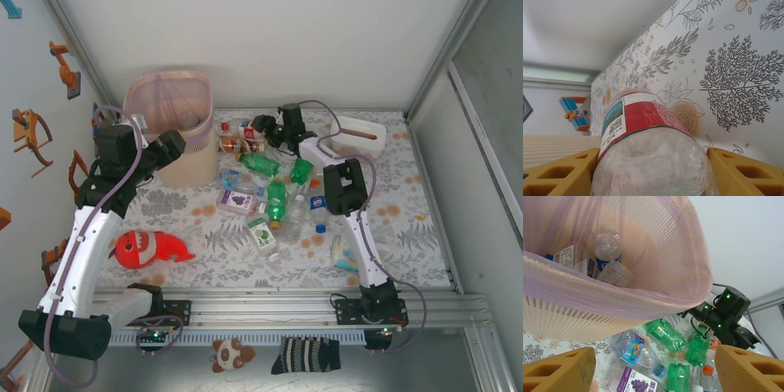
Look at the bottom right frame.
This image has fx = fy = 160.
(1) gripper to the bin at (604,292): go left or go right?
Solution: left
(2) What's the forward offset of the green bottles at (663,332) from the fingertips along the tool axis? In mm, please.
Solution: 286 mm
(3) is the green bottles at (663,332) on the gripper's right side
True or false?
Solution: true
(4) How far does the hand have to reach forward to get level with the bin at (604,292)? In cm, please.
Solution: 3.3 cm
